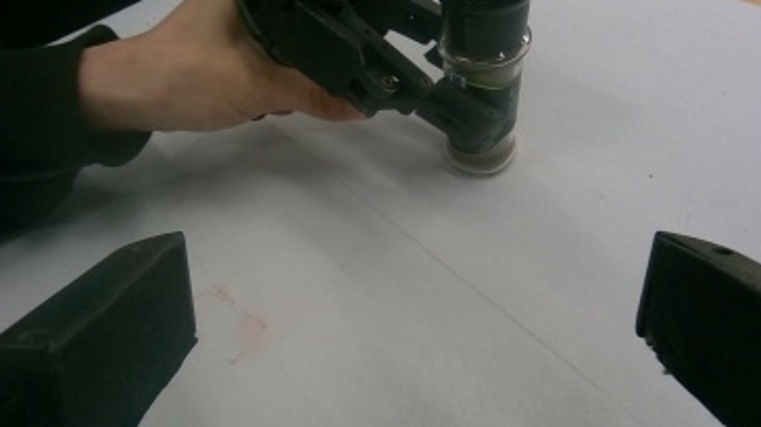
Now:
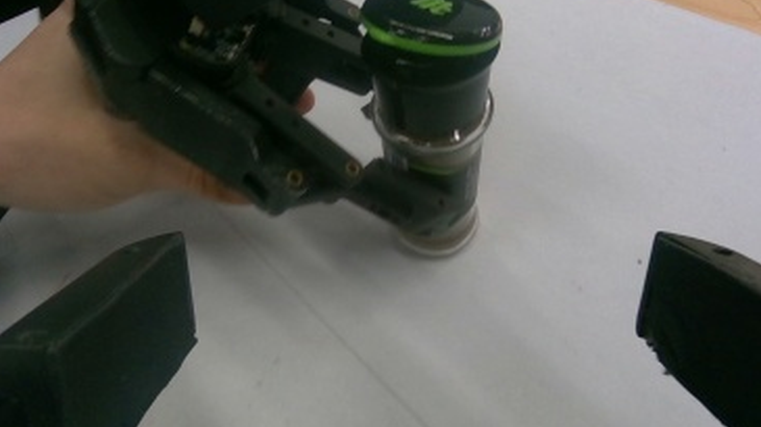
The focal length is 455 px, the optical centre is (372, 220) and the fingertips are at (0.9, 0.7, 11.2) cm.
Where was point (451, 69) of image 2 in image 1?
out of view
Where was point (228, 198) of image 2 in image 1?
[328, 112]
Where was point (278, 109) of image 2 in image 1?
[373, 36]
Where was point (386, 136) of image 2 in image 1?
[449, 61]
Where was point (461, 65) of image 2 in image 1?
out of view
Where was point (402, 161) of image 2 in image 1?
[460, 80]
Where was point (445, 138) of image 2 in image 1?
[494, 57]
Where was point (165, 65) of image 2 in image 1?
out of view
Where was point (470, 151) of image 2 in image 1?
[513, 71]
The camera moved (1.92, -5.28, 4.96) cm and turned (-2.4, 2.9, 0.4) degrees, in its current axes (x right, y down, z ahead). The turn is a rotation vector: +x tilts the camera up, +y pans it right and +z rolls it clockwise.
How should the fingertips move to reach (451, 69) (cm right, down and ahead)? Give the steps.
Same point in image 1: out of view, so can't triangulate
Depth by eye ≈ 12.1 cm
Right of the camera = (x - centre x) × depth / focal length = (451 - 372) × 12.1 / 455 = 2.1 cm
Down from the camera = (y - centre y) × depth / focal length = (69 - 220) × 12.1 / 455 = -4.0 cm
Offset = (right, down, depth) - fingertips = (2.1, -4.0, 12.1) - (0.9, 0.7, 11.2) = (1.2, -4.7, 0.9) cm
Is that point where the fingertips would close? no
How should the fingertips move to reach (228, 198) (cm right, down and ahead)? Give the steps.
Same point in image 1: (328, 112)
Lens distortion: small
Without the rotation = (328, 112) rotated by (2.4, -2.9, -0.4) degrees = (303, 91)
Parallax in y = 91 - 198 = -107 px
Pixels from centre = 91 - 220 = -129 px
Depth = (focal length × move down - pixels from centre × move ahead) / parallax = (455 × (-5.28) - (-129) × 4.96) / (-107) = (-2402.4 - (-639.84)) / (-107) = -1762.56 / (-107) = 16.5 cm
Right of the camera = (x - centre x) × depth / focal length = (228 - 372) × 16.5 / 455 = -5.2 cm
Down from the camera = (y - centre y) × depth / focal length = (198 - 220) × 16.5 / 455 = -0.8 cm
Offset = (right, down, depth) - fingertips = (-5.2, -0.8, 16.5) - (0.9, 0.7, 11.2) = (-6.1, -1.5, 5.3) cm
Is that point where the fingertips would close? no
